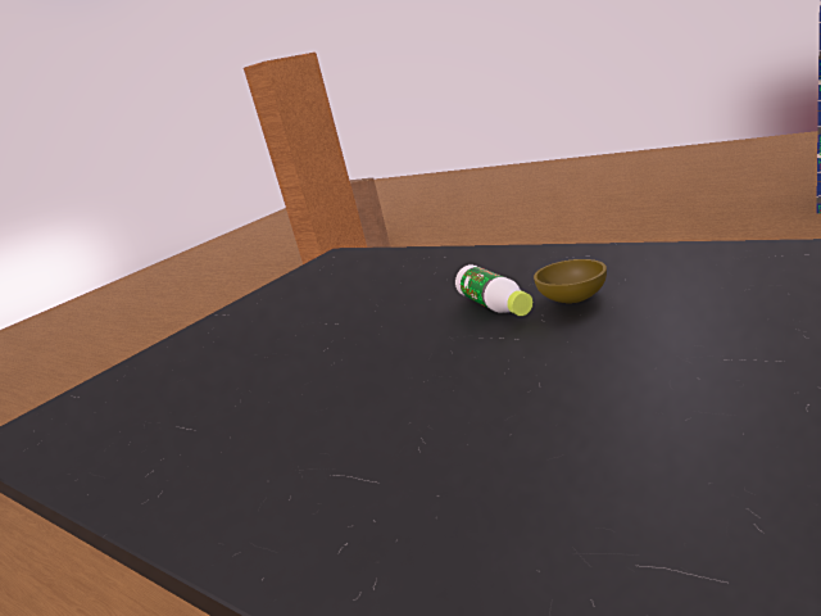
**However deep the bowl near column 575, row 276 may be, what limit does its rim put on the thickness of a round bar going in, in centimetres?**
8.6 centimetres.

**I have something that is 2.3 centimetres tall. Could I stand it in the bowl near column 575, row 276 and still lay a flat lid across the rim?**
Yes.

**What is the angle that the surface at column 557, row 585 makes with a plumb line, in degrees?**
90 deg.

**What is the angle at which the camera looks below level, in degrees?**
21 deg.

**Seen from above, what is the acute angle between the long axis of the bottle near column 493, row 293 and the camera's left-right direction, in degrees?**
66 deg.

